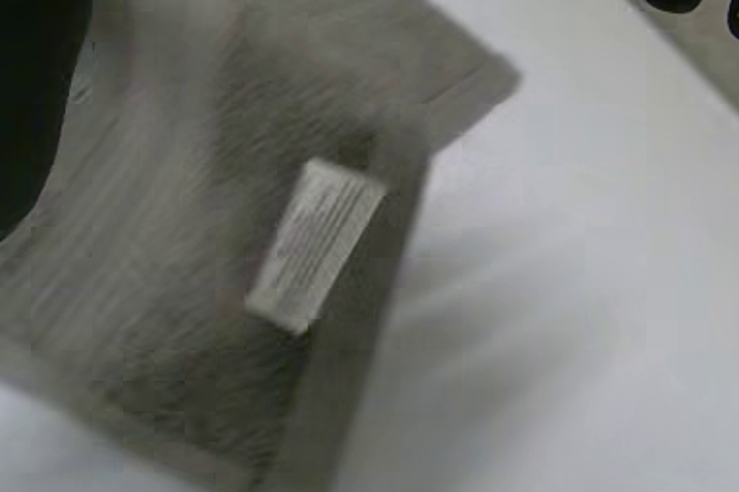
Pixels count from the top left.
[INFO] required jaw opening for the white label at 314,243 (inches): 1.0
